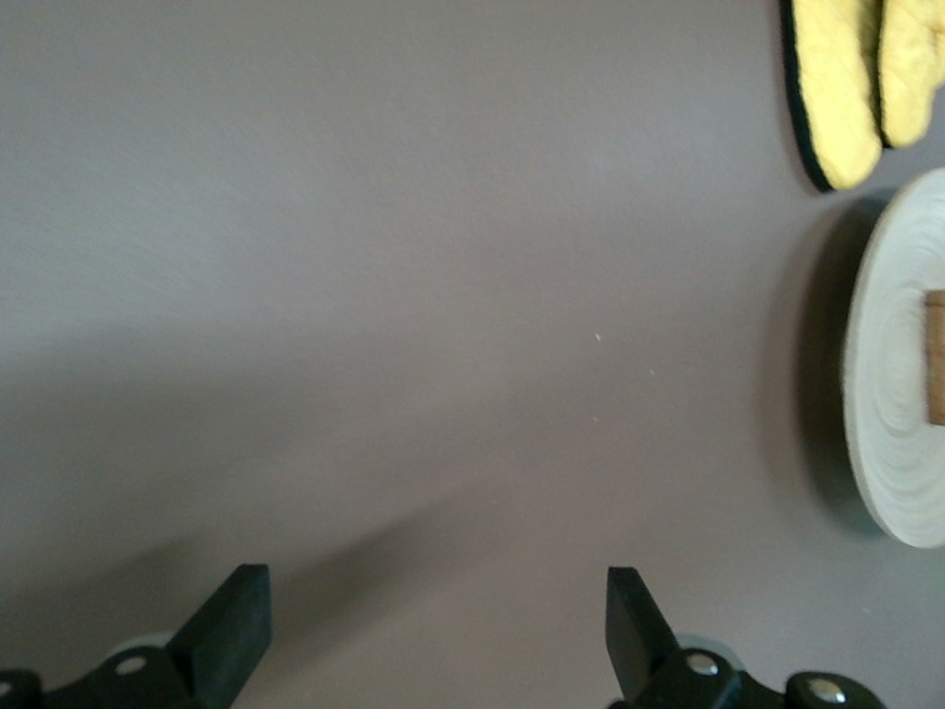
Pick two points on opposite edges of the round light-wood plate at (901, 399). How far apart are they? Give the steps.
Physical size ≈ 23.7 cm
Opposite edges: (893, 200), (893, 536)
Size in pixels = 536 - 200 = 336 px
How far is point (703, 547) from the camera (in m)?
0.36
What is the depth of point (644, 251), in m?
0.32
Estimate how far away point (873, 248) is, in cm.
37.7
